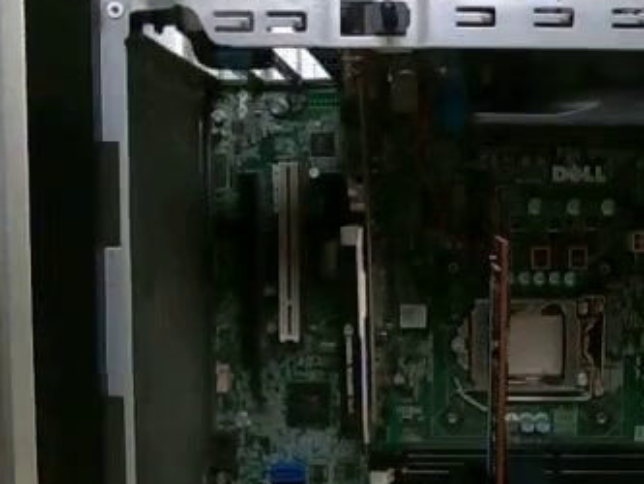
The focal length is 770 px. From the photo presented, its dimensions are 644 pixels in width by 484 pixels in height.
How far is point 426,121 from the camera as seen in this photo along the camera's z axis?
373mm

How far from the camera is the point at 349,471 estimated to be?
387 mm

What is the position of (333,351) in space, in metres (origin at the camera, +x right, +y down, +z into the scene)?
(0.006, 0.055, 0.385)

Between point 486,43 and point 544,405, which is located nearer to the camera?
point 486,43

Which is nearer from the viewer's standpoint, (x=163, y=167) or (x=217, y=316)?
(x=163, y=167)

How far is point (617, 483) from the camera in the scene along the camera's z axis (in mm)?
360

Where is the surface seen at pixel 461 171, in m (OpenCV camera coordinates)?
(0.069, -0.035, 0.373)

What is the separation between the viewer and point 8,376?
16.56 inches

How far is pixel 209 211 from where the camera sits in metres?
0.387

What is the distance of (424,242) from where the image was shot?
14.83 inches

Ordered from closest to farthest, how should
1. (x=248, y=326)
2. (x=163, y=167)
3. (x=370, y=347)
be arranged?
(x=163, y=167) < (x=370, y=347) < (x=248, y=326)

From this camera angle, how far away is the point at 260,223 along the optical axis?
38.2 cm

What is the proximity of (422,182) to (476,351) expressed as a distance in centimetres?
8.7

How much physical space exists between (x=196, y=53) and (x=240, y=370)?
0.606 feet

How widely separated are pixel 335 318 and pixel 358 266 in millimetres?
78

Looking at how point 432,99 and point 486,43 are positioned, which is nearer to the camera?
point 486,43

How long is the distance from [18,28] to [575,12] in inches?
11.95

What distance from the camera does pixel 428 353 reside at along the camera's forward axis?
0.379 m

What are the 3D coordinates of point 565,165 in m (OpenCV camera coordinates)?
(0.120, -0.038, 0.365)

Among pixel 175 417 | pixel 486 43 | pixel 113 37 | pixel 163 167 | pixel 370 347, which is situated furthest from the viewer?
pixel 175 417

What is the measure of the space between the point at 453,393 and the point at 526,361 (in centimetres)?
4.1

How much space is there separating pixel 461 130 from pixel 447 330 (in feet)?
0.324

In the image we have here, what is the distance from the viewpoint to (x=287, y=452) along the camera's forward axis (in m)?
0.391
